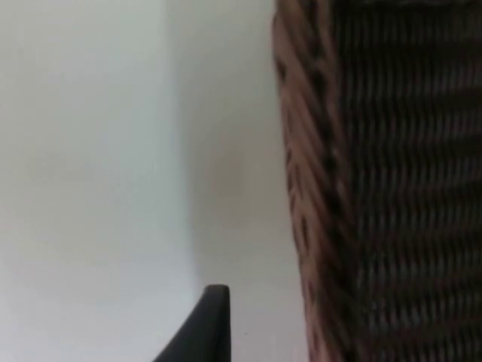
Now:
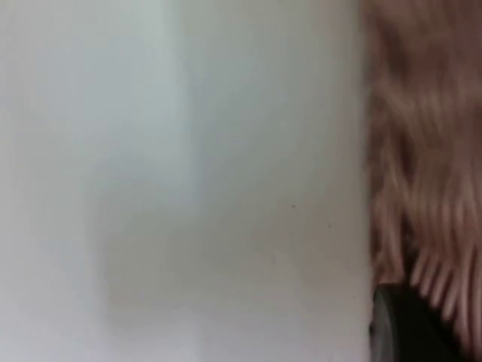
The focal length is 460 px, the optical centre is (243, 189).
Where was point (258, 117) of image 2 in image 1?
[263, 155]
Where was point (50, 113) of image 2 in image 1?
[143, 148]
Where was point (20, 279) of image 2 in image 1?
[121, 243]
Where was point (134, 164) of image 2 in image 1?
[188, 179]
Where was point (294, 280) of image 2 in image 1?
[283, 259]
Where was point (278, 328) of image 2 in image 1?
[271, 289]
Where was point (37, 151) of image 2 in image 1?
[135, 169]
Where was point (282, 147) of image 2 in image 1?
[277, 174]
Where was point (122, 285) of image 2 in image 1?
[177, 252]
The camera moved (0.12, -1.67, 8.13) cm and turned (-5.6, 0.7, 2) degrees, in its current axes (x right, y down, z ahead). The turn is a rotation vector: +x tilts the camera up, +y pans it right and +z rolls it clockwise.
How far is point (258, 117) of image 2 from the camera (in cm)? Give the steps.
Same point in image 1: (263, 155)
Lens distortion: small
With the camera's turn undone = (263, 155) rotated by (5.6, -0.7, -2) degrees = (256, 109)
Parallax in y = 109 - 117 = -8 px, too small to triangulate
Depth ≈ 13.3 cm
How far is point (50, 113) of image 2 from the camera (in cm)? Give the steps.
Same point in image 1: (143, 148)
Lens distortion: small
With the camera's turn undone = (143, 148) rotated by (5.6, -0.7, -2) degrees = (134, 106)
Parallax in x = 134 - 50 = 84 px
Pixels from centre = 134 - 243 = -109 px
Depth = (focal length * move right - pixels from centre * move ahead) / parallax = (460 * 0.12 - (-109) * 8.13) / 84 = (55.2 - (-886.17)) / 84 = 941.37 / 84 = 11.2 cm
